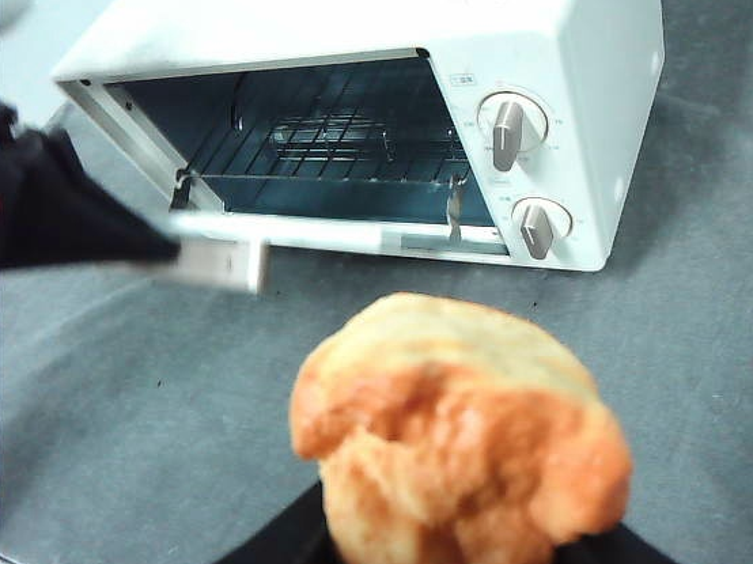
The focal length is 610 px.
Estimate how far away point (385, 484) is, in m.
0.080
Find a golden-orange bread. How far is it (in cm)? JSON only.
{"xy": [466, 445], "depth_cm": 7.8}
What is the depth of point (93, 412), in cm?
51.7
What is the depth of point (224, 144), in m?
0.523
